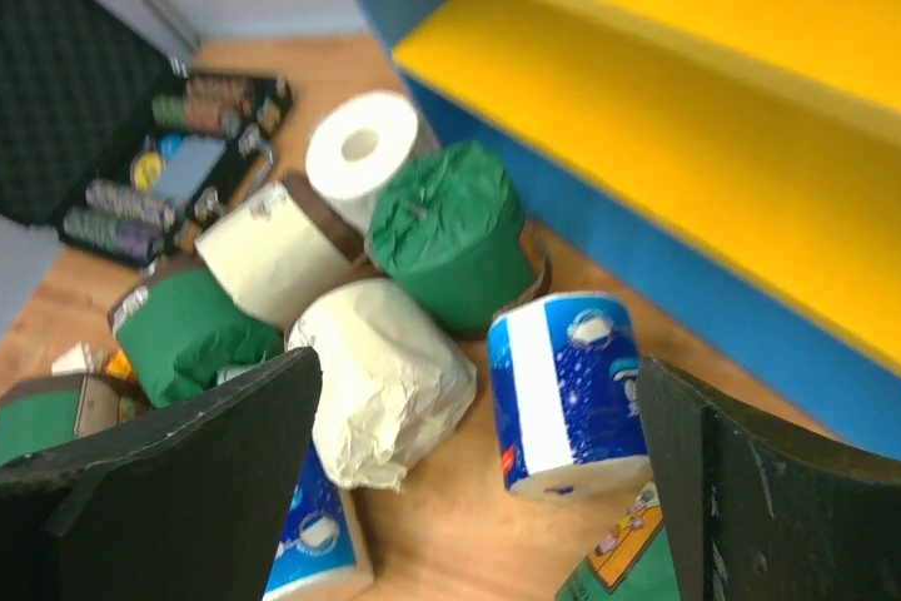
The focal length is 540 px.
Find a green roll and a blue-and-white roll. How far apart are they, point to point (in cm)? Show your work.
Green roll: pixel (446, 244), depth ≈ 37.4 cm
Blue-and-white roll: pixel (563, 353), depth ≈ 32.7 cm
Offset in the image plane ≈ 10.4 cm
Depth offset = 37.4 - 32.7 = 4.7 cm
Straight-line distance = √(offset in the image plane² + depth offset²) = √(10.4² + 4.7²) = 11.4 cm
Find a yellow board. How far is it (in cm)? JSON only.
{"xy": [872, 237], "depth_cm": 26.6}
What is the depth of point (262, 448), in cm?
11.3
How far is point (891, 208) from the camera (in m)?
0.27
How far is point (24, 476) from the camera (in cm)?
6.1
